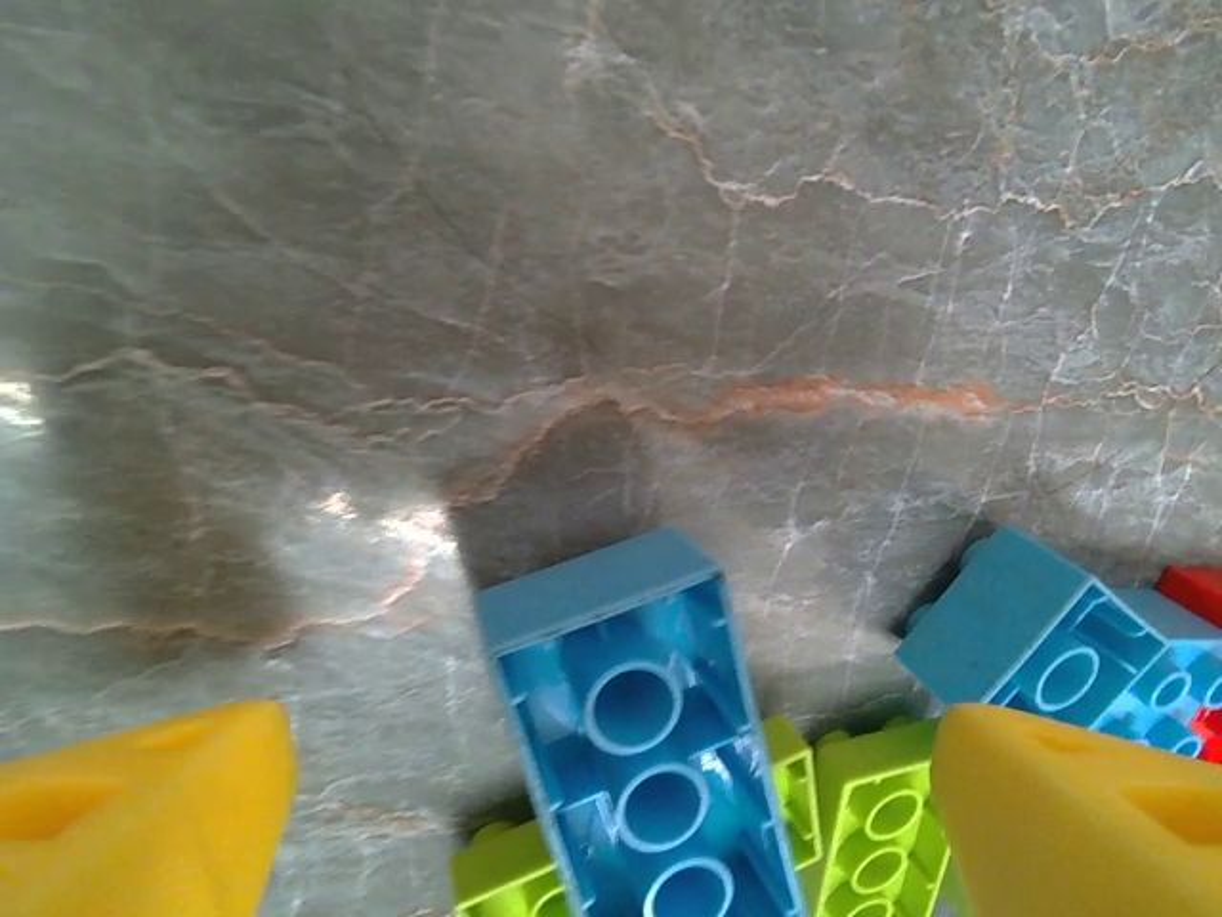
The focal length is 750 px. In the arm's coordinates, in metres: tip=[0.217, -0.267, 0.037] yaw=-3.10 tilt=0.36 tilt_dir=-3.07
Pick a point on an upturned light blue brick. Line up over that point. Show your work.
Upturned light blue brick: at (621, 734)
Going straight down, the gripper lands at: (602, 720)
Gap right in the picture: about 0.003 m
Gap up in the picture: about -0.003 m
Picture right, in the arm's axes = (cos(yaw), sin(yaw)) = (cos(-3.10), sin(-3.10)) = (-0.999, -0.042)
Picture up, in the arm's axes = (-sin(yaw), cos(yaw)) = (0.042, -0.999)
Move = gap right * picture right + gap up * picture up = 0.003 * (-0.999, -0.042) + (-0.003) * (0.042, -0.999) = (-0.003, 0.003) m
Goal = tip + move = (0.217, -0.267) + (-0.003, 0.003) = (0.214, -0.264) m
Length of the move = sqrt((-0.003)^2 + 0.003^2) = 0.004 m
Lined up before moving (within 0.02 m)? 0.004 < 0.02, so yes
